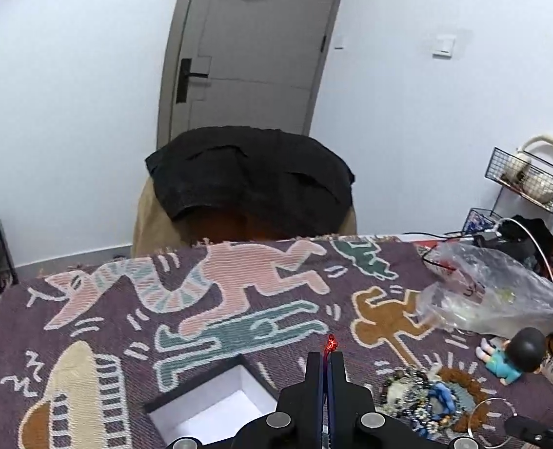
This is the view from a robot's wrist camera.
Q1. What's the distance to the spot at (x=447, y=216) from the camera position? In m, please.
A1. ~0.947 m.

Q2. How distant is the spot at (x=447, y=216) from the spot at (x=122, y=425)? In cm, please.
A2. ~108.0 cm.

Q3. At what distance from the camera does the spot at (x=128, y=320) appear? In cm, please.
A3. ~34.1 cm.

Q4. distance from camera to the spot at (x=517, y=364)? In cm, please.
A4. ~26.6 cm.

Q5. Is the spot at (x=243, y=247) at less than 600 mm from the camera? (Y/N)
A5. Y.

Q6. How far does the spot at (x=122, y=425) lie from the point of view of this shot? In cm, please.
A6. ~21.4 cm.

